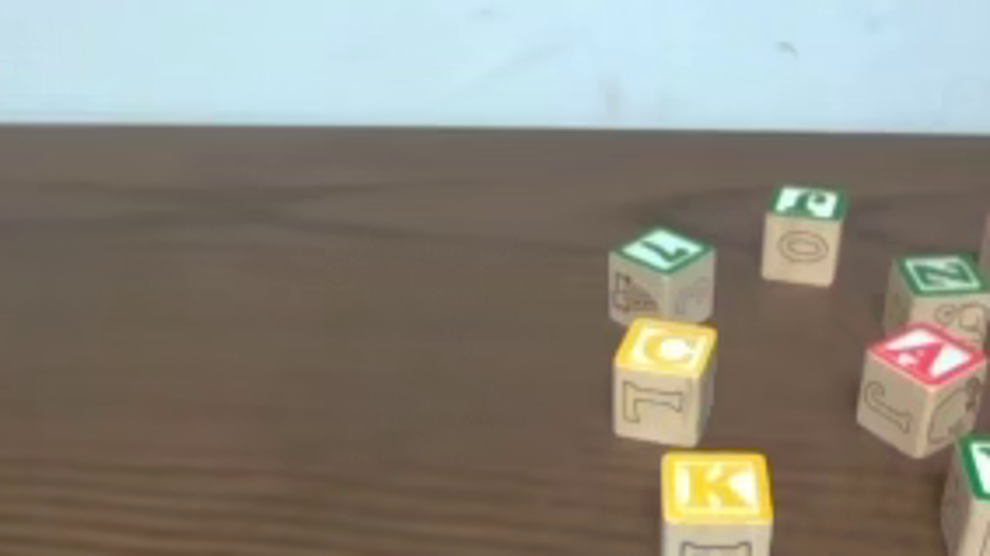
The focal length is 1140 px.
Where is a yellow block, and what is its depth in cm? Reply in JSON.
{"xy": [715, 491], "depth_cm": 32.1}
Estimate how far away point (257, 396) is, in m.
0.417
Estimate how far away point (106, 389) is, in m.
0.425
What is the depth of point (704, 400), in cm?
38.9
